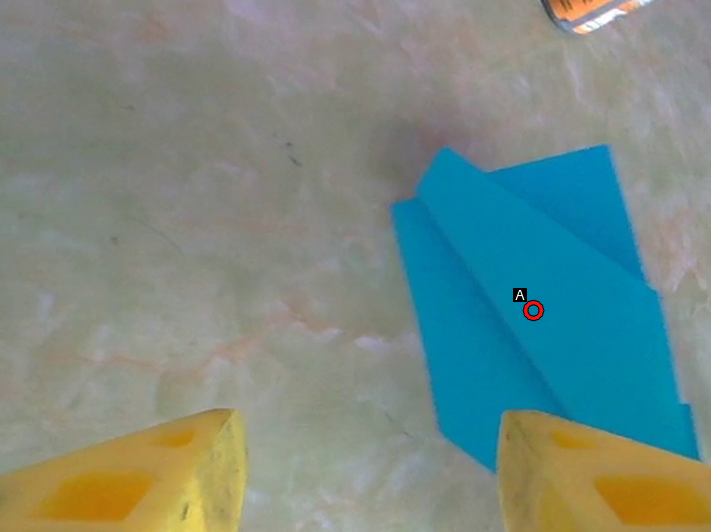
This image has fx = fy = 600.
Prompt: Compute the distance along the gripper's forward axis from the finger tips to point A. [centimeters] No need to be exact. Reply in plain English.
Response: 11 cm in the pointing direction.

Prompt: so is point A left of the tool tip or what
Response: no

